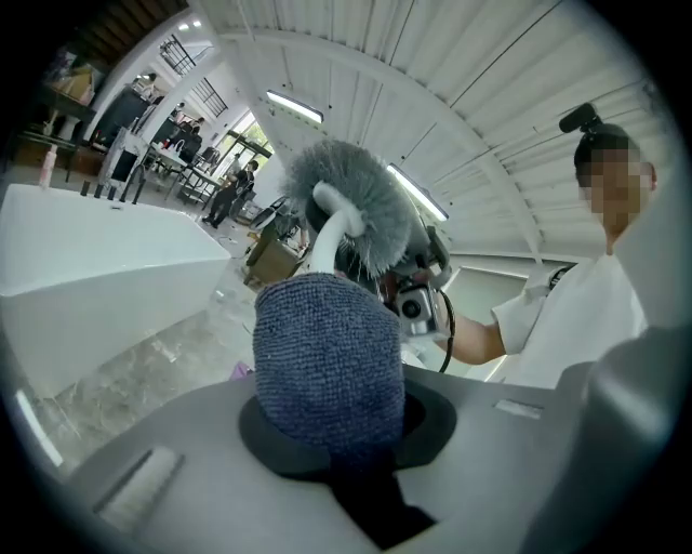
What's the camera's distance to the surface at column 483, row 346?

251 mm

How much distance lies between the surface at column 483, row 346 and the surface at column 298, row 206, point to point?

388 mm

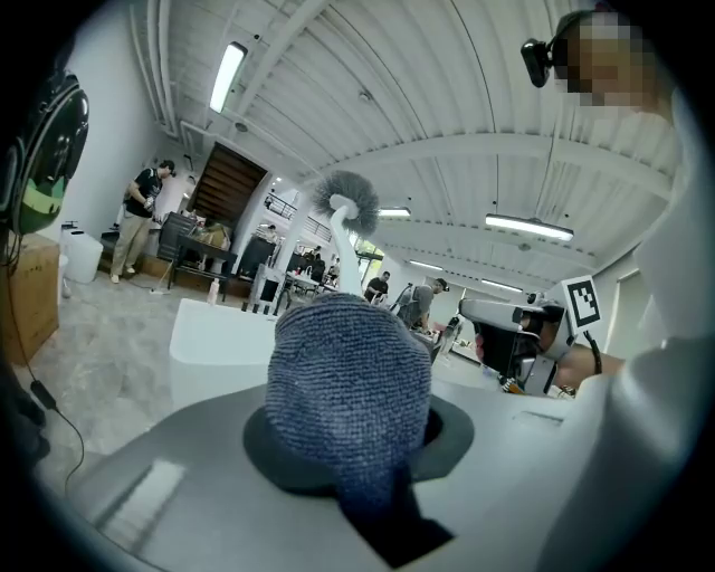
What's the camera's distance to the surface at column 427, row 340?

1981 mm

